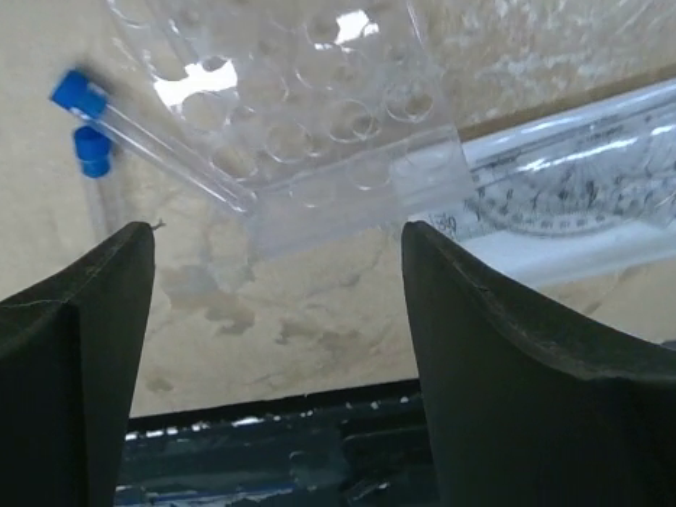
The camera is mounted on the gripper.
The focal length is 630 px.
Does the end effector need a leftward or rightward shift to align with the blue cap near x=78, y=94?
left

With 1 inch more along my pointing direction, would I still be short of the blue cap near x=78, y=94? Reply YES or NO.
YES

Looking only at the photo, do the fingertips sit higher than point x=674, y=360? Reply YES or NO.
YES

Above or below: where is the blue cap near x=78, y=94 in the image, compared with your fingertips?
above

